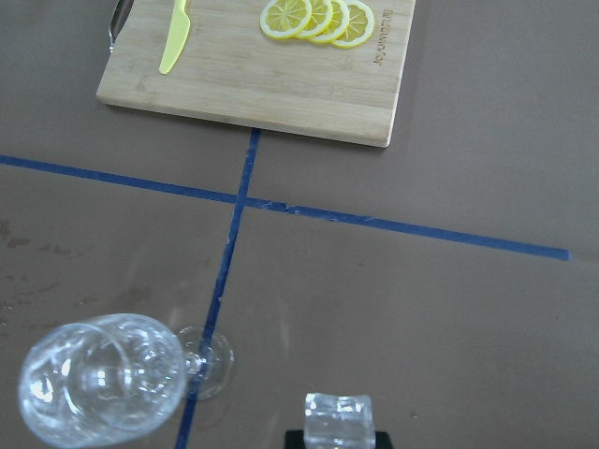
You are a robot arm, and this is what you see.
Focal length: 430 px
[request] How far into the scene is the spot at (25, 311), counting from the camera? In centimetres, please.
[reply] ~45 cm
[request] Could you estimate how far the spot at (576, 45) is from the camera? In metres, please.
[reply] ~0.46 m
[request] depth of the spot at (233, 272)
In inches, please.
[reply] ~17 in
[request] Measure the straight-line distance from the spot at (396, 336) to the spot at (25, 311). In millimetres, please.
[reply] ~379 mm
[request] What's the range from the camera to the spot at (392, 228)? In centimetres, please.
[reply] ~43 cm
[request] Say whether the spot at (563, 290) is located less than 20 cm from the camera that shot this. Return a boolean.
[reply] false
